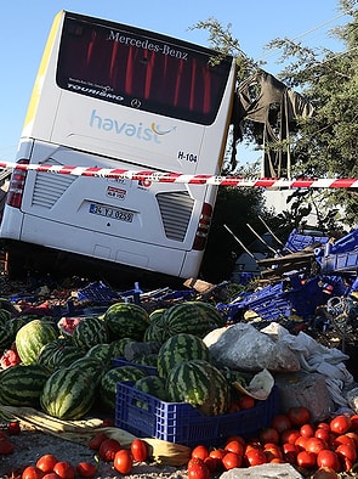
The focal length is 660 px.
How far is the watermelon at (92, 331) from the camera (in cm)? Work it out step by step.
Edge pixels: (72, 335), (109, 335)
Actual size ~ 31.8 cm
Size in pixels = 109 - 72 = 37 px
Distance = focal length * actual size / size in pixels = 660 * 31.8 / 37 = 567.2 cm
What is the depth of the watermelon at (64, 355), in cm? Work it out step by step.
Edge pixels: (39, 365), (77, 344)
Actual size ~ 34.3 cm
Size in pixels = sqrt((77 - 39)**2 + (365 - 344)**2) = 43 px
Distance = focal length * actual size / size in pixels = 660 * 34.3 / 43 = 526.5 cm
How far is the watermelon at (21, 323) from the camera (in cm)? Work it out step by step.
Edge pixels: (10, 335), (34, 315)
Actual size ~ 30.2 cm
Size in pixels = sqrt((34 - 10)**2 + (335 - 315)**2) = 31 px
Distance = focal length * actual size / size in pixels = 660 * 30.2 / 31 = 643.0 cm
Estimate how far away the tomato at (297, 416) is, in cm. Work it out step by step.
Edge pixels: (287, 416), (311, 416)
Actual size ~ 15.2 cm
Size in pixels = 311 - 287 = 24 px
Distance = focal length * actual size / size in pixels = 660 * 15.2 / 24 = 418.0 cm
